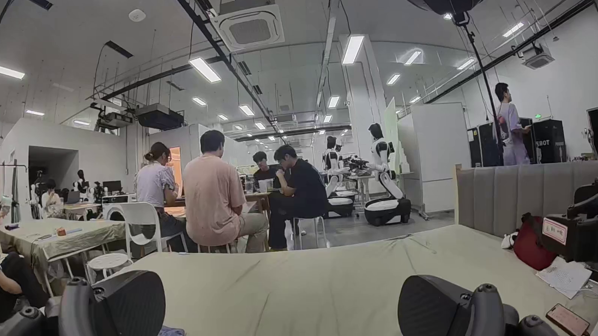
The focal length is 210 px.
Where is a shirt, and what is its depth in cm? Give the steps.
Position in the image: (213, 188)
Opposite edges: (211, 155), (218, 245)
Span in pixels = sqrt((218 - 211)^2 + (245 - 155)^2) = 90 px
Actual span: about 70.0 cm
Depth = focal length * actual span / span in pixels = 210 * 70.0 / 90 = 163.3 cm
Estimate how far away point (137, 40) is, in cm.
429.6
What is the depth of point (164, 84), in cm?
635.1
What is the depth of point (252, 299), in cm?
65.8
